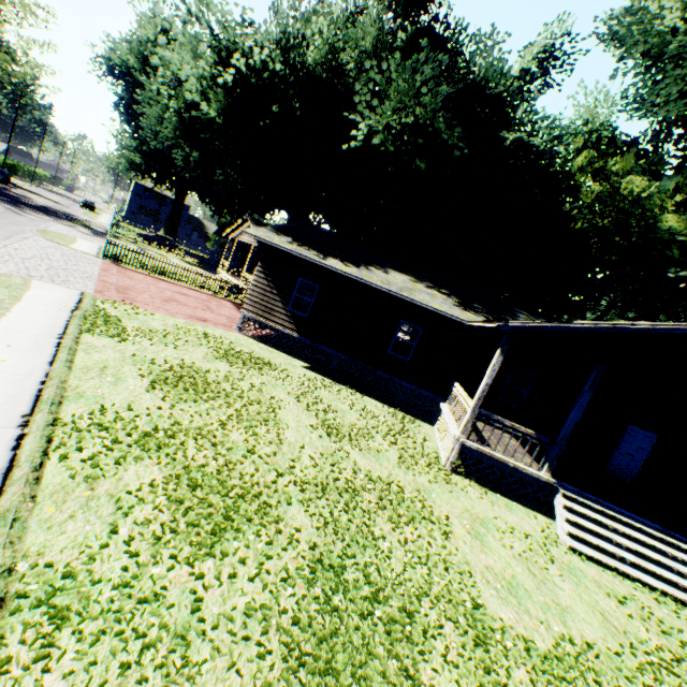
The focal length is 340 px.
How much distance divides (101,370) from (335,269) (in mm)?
9016

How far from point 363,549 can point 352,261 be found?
494 inches

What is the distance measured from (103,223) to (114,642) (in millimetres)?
53982

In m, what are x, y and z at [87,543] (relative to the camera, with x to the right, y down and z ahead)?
(-2.82, 2.20, 3.78)

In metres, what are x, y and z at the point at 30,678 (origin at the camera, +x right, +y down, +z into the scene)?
(-2.42, 2.60, 2.66)

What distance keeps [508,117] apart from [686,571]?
2219 centimetres

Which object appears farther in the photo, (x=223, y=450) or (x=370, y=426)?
(x=370, y=426)

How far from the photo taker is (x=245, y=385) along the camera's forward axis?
10.3m

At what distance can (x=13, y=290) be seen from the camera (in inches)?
391

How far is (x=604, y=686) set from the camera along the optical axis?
480cm

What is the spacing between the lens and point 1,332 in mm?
7375

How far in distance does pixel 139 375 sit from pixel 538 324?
10.0 m

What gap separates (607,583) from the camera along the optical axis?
755cm

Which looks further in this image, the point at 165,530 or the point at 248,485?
the point at 248,485

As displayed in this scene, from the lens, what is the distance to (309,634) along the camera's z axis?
152 inches

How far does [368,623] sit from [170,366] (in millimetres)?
7645

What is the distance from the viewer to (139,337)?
10.6 m

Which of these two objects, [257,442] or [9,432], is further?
[257,442]

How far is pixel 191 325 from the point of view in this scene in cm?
1430

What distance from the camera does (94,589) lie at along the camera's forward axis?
3428 mm

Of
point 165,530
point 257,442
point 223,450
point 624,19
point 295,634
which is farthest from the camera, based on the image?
point 624,19

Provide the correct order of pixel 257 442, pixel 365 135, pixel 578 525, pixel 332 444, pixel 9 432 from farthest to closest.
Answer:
pixel 365 135 > pixel 578 525 > pixel 332 444 > pixel 257 442 > pixel 9 432

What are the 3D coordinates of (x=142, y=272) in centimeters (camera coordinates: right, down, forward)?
(-1283, -455, 2189)
